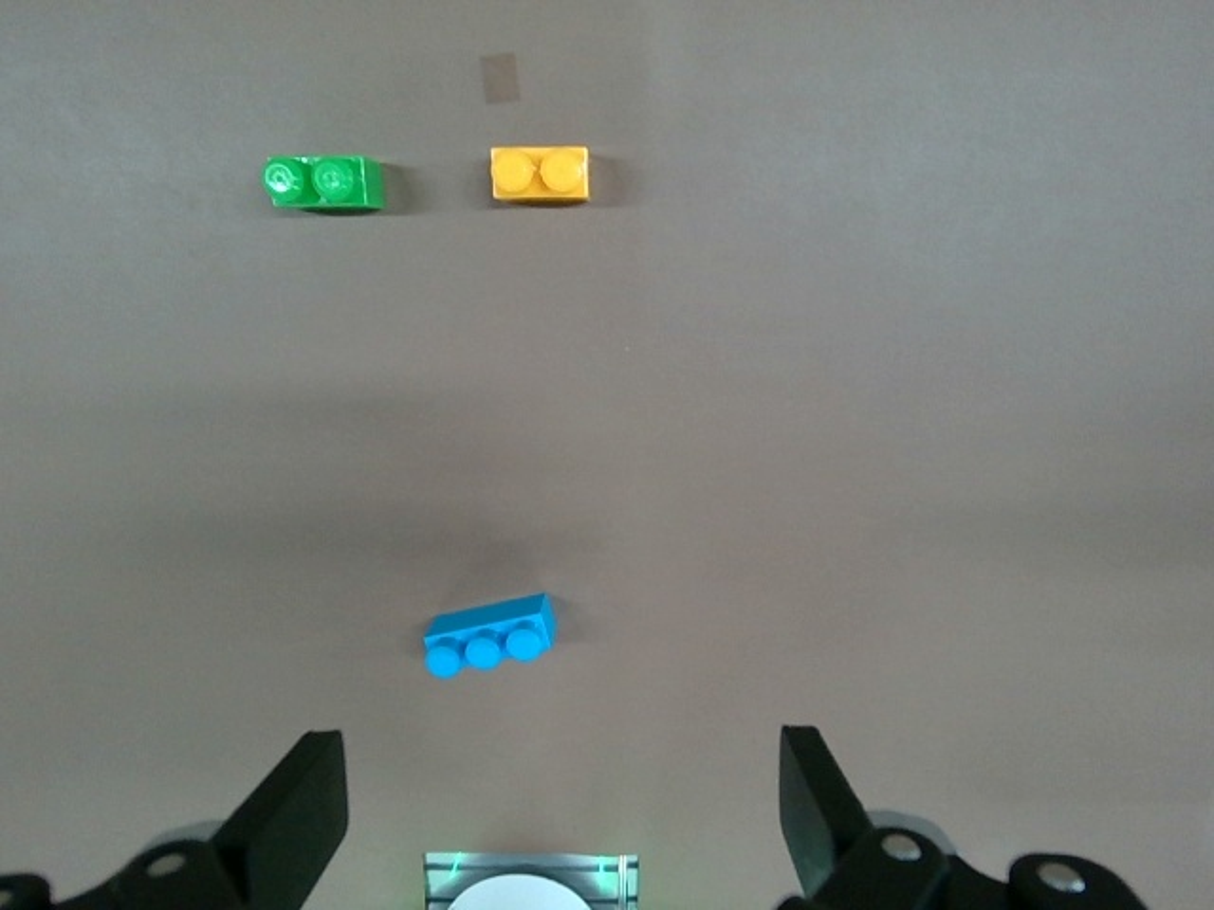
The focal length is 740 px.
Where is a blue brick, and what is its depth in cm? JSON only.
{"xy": [488, 636], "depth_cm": 57.2}
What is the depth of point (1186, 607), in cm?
60.1
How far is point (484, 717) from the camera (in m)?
0.64
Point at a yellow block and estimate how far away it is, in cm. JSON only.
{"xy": [539, 175], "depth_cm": 47.5}
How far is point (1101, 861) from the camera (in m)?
0.68
